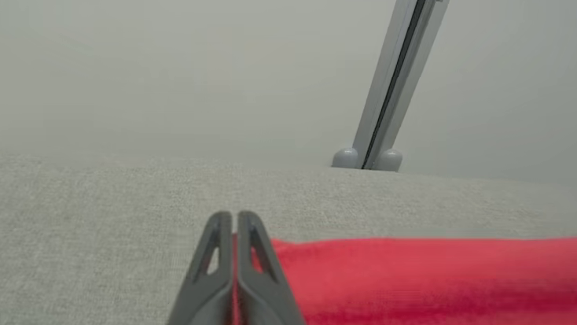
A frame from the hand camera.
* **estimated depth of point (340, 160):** 643 millimetres
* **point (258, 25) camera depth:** 521 millimetres
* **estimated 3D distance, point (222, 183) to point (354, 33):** 352 millimetres
